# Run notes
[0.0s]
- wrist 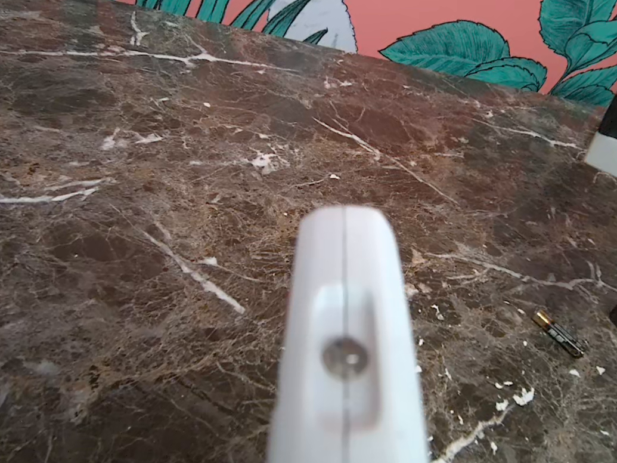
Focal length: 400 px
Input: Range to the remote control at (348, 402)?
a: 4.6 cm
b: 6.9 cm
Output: b
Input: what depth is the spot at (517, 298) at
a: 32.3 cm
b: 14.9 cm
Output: a
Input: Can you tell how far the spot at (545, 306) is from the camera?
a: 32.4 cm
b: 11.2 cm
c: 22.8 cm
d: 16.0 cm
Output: a
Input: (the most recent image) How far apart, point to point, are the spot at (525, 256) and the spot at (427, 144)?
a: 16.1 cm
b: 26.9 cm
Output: a
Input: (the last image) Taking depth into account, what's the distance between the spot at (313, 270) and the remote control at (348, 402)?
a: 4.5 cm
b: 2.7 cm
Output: b
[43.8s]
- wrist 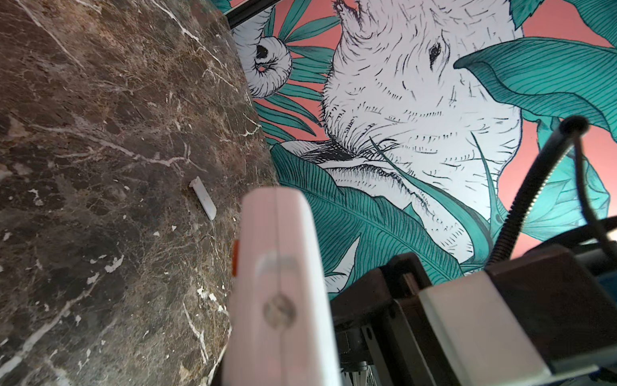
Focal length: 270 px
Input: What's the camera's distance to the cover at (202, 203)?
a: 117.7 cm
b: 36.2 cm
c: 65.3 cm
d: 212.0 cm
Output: b
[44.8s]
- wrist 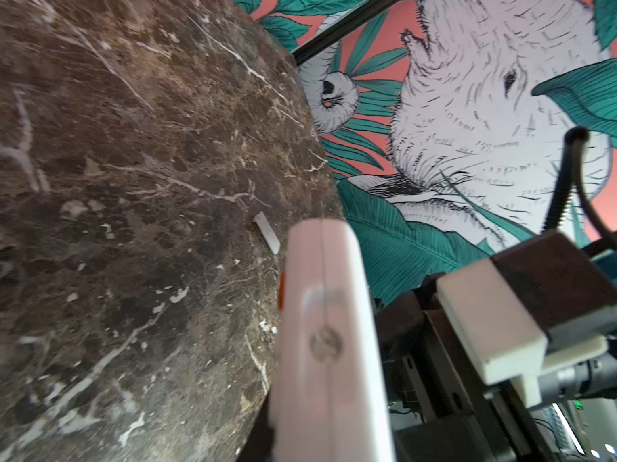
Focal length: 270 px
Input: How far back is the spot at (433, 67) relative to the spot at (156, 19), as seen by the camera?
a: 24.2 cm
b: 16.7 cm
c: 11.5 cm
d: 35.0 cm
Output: d
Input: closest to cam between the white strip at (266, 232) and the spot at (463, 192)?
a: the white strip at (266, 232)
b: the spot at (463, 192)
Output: a
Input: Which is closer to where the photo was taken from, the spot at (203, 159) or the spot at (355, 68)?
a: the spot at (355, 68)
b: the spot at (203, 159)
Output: b
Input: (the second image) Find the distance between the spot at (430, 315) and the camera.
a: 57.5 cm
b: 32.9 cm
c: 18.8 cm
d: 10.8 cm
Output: d
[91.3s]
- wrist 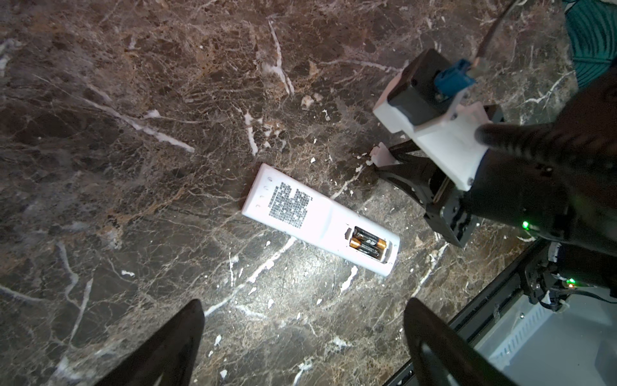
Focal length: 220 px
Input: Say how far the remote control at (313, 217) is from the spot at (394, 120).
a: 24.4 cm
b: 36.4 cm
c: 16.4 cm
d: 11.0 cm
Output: d
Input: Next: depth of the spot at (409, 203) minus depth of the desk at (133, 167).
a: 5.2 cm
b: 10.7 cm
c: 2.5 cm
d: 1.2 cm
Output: b
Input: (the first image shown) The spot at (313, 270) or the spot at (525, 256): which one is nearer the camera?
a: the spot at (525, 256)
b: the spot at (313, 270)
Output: b
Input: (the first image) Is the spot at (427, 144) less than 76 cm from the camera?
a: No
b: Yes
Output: b
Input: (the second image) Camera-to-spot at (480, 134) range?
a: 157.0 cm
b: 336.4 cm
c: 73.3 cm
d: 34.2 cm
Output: c
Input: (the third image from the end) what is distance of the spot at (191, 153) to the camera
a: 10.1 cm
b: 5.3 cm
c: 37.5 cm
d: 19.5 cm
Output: c
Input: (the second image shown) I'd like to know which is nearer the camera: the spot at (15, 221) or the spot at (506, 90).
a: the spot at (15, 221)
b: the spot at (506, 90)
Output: a
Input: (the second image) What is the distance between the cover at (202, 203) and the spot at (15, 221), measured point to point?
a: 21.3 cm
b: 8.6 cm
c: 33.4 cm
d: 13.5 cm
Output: a
